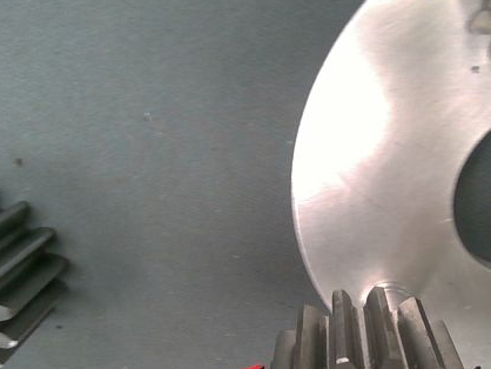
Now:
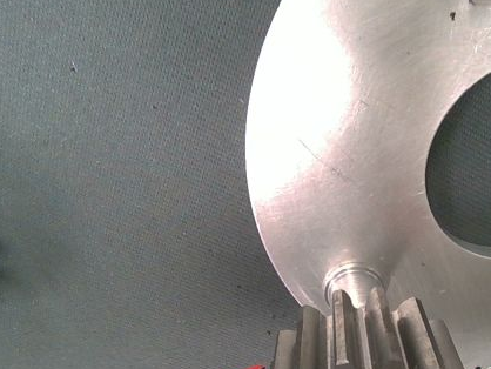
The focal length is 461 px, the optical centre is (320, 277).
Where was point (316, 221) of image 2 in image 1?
[354, 246]
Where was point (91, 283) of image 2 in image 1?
[152, 301]
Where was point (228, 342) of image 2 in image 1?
[272, 354]
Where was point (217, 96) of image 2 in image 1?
[269, 139]
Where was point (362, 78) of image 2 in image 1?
[396, 122]
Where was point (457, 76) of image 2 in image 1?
[480, 119]
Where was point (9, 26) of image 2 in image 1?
[97, 86]
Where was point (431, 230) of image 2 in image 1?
[458, 253]
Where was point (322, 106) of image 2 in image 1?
[361, 147]
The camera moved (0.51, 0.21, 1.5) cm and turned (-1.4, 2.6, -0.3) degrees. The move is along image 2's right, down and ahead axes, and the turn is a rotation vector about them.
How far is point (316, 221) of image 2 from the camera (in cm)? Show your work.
In image 1: (354, 246)
Lens distortion: small
Corrected for the turn = (354, 246) rotated by (1.4, -2.6, 0.3) degrees = (333, 235)
Shift in x = 333 - 316 = 17 px
Pixels from centre = 333 - 320 = 13 px
Depth = (focal length * move right - pixels from centre * move ahead) / shift = (461 * 0.51 - 13 * 1.5) / 17 = (235.11 - 19.5) / 17 = 215.61 / 17 = 12.7 cm
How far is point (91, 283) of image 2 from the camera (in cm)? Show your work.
In image 1: (152, 301)
Lens distortion: small
Corrected for the turn = (152, 301) rotated by (1.4, -2.6, 0.3) degrees = (128, 289)
Shift in x = 128 - 91 = 37 px
Pixels from centre = 128 - 320 = -192 px
Depth = (focal length * move right - pixels from centre * move ahead) / shift = (461 * 0.51 - (-192) * 1.5) / 37 = (235.11 - (-288)) / 37 = 523.11 / 37 = 14.1 cm
